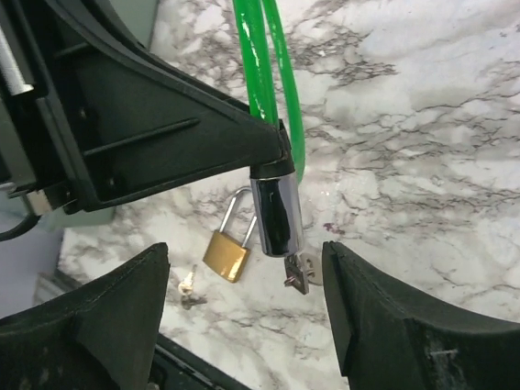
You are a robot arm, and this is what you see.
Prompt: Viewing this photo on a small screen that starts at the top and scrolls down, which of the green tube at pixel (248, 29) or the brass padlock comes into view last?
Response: the brass padlock

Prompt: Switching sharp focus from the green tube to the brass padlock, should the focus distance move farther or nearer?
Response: farther

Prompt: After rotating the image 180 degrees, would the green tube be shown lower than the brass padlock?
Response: yes

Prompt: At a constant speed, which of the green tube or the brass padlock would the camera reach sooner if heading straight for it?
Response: the green tube

